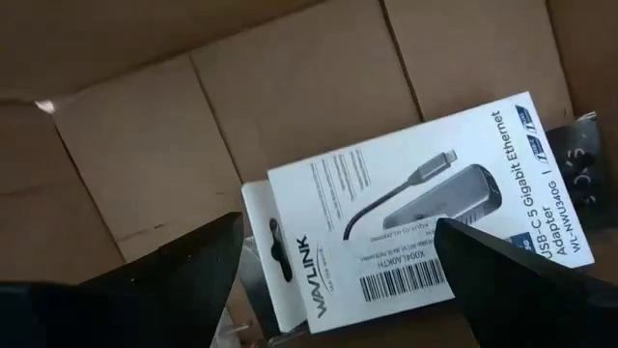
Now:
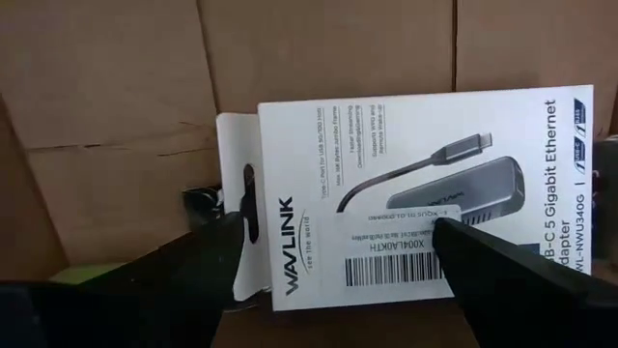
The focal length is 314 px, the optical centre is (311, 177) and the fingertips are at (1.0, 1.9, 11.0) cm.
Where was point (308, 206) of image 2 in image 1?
[320, 240]
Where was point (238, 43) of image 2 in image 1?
[245, 129]
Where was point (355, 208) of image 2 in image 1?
[358, 234]
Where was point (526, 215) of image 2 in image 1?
[507, 209]
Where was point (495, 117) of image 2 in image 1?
[453, 136]
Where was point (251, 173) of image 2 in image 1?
[276, 225]
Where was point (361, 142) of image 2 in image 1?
[349, 181]
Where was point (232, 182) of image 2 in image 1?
[262, 235]
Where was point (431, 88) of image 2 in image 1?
[401, 120]
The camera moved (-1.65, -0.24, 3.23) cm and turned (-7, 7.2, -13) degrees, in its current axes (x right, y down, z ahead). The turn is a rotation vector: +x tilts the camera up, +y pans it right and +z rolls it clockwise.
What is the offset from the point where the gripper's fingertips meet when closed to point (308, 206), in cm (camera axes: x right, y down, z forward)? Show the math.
Match in image 1: (320, 240)
Lens distortion: small
Corrected for the turn = (320, 240) rotated by (7, -7.2, 13) degrees = (271, 197)
Disparity in x = 271 − 308 = -37 px
Pixels from centre = 271 − 311 = -40 px
Depth = (focal length × move right − pixels from centre × move ahead) ÷ disparity = (314 × (-1.65) − (-40) × 3.23) ÷ (-37) = (-518.1 − (-129.2)) ÷ (-37) = -388.9 ÷ (-37) = 10.5 cm
Right of the camera = (x − centre x) × depth ÷ focal length = (308 − 311) × 10.5 ÷ 314 = -0.1 cm
Down from the camera = (y − centre y) × depth ÷ focal length = (206 − 177) × 10.5 ÷ 314 = 1.0 cm
Offset = (right, down, depth) − fingertips = (-0.1, 1.0, 10.5) − (1.0, 1.9, 11.0) = (-1.1, -0.9, -0.5) cm
Between the fingers? maybe
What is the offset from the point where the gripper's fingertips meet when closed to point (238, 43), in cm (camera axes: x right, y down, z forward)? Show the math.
Match in image 1: (245, 129)
Lens distortion: small
Corrected for the turn = (245, 129) rotated by (7, -7.2, 13) degrees = (218, 67)
Disparity in y = 67 − 43 = 24 px
Pixels from centre = 67 − 177 = -110 px
Depth = (focal length × move down − pixels from centre × move ahead) ÷ disparity = (314 × (-0.24) − (-110) × 3.23) ÷ 24 = (-75.36 − (-355.3)) ÷ 24 = 279.94 ÷ 24 = 11.7 cm
Right of the camera = (x − centre x) × depth ÷ focal length = (238 − 311) × 11.7 ÷ 314 = -2.7 cm
Down from the camera = (y − centre y) × depth ÷ focal length = (43 − 177) × 11.7 ÷ 314 = -5.0 cm
Offset = (right, down, depth) − fingertips = (-2.7, -5.0, 11.7) − (1.0, 1.9, 11.0) = (-3.7, -6.9, 0.7) cm
Between the fingers? no
